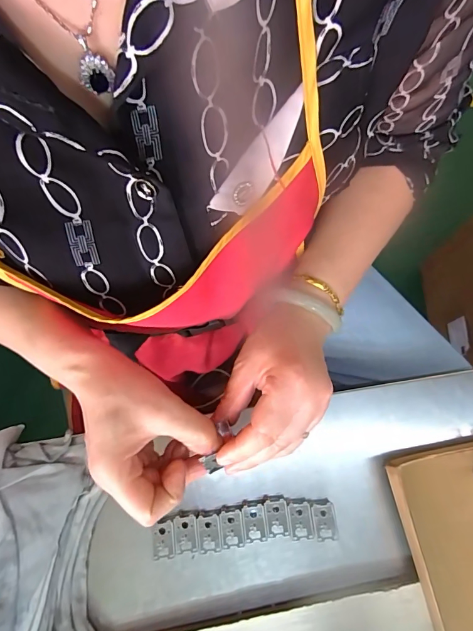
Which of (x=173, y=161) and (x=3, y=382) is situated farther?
(x=3, y=382)

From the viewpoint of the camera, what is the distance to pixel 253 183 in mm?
196

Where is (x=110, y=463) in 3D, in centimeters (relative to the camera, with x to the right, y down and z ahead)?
(-8.3, 9.8, 25.9)

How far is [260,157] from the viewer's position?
0.19 meters

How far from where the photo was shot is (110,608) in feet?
1.26

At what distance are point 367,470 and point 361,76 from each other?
37.6 cm

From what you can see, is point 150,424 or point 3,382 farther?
point 3,382

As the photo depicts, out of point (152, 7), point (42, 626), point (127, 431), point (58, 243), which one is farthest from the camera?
point (42, 626)

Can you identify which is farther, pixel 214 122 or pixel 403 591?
pixel 403 591

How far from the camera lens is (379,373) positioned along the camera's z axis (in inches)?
18.27

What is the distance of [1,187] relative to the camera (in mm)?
180

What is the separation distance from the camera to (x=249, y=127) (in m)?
0.18

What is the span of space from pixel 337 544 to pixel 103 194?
0.39m

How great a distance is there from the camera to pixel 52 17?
0.14 meters

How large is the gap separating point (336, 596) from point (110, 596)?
22.2 cm

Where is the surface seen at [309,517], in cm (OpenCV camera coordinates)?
(7.1, 19.7, 38.1)

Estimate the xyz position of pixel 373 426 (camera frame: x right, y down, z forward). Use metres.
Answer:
(0.151, 0.123, 0.430)

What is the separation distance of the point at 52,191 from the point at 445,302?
1.11 metres

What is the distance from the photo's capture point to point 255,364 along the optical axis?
287 mm

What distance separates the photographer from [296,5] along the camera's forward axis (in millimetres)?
153

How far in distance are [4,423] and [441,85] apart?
4.652ft

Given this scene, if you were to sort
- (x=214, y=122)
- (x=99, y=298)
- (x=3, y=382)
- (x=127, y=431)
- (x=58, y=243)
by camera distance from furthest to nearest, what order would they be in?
(x=3, y=382)
(x=127, y=431)
(x=99, y=298)
(x=58, y=243)
(x=214, y=122)

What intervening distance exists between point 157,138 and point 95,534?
395mm
